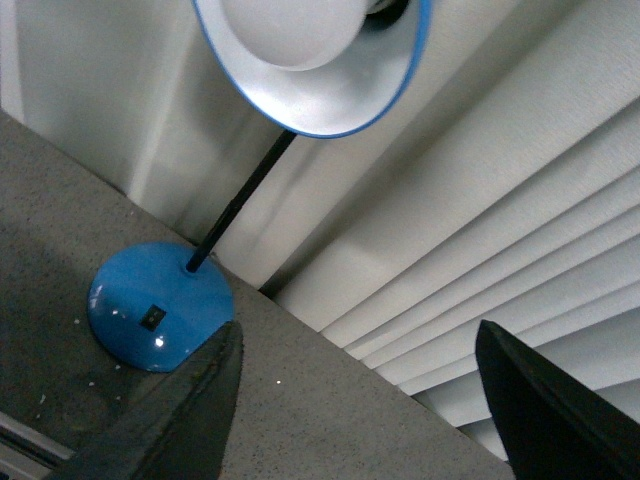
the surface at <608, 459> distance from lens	6 cm
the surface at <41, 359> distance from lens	32 cm
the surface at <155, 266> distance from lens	40 cm
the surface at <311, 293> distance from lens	46 cm
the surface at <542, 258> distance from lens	32 cm
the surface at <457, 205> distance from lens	31 cm
